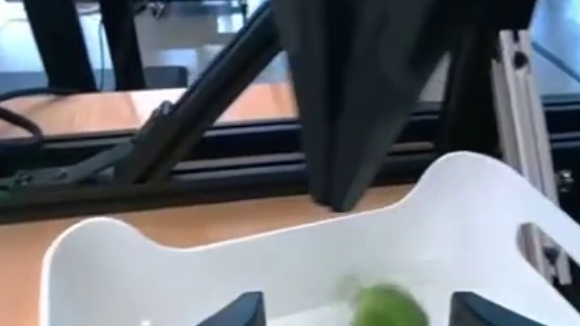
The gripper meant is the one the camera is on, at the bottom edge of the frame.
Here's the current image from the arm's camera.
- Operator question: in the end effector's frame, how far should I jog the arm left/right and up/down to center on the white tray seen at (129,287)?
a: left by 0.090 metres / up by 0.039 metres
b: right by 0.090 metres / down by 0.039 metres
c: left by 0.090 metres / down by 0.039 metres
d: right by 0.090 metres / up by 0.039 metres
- c
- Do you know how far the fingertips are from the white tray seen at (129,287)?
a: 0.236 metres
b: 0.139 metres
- b
